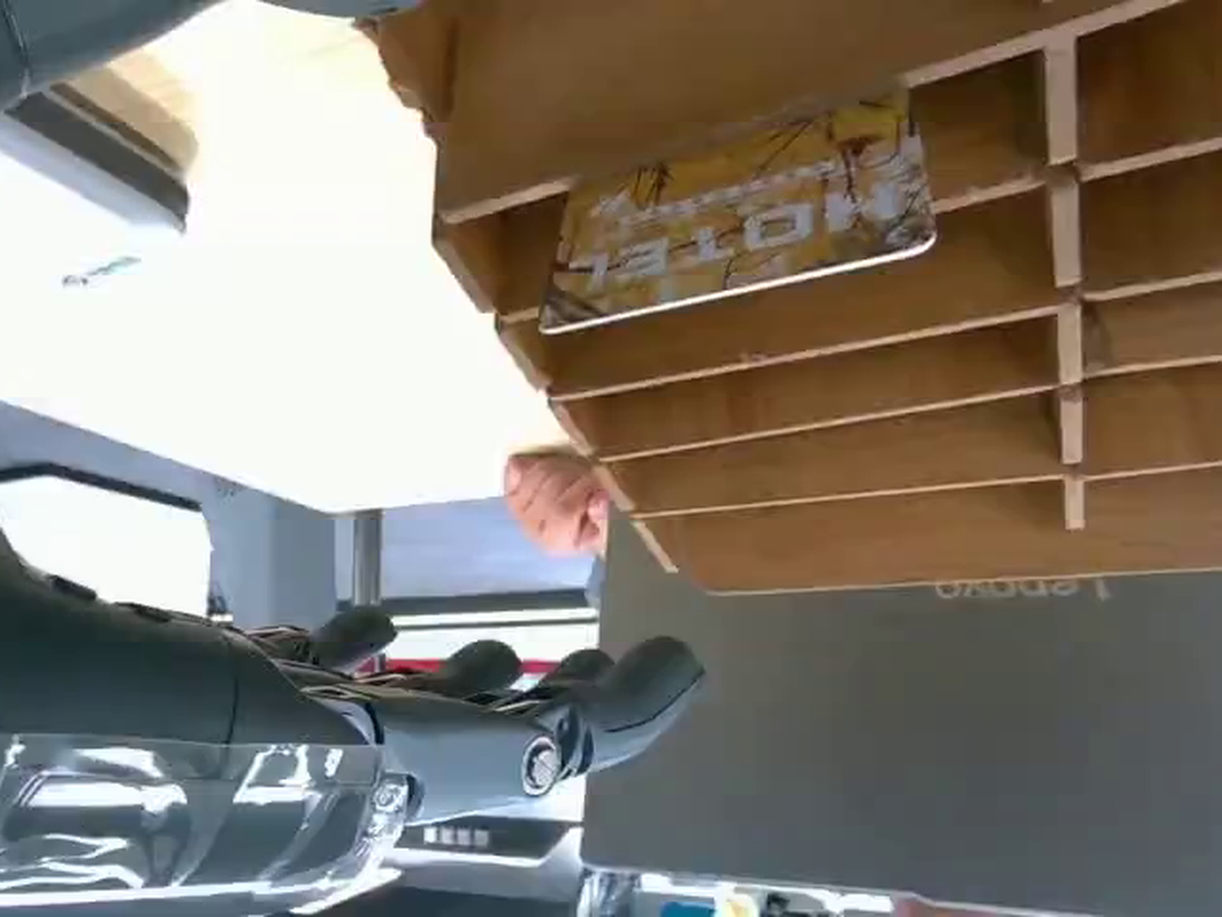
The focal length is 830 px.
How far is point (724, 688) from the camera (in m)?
0.370
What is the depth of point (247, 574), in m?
1.510
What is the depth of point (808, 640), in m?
0.364
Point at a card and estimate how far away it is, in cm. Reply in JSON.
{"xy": [737, 228], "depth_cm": 11.2}
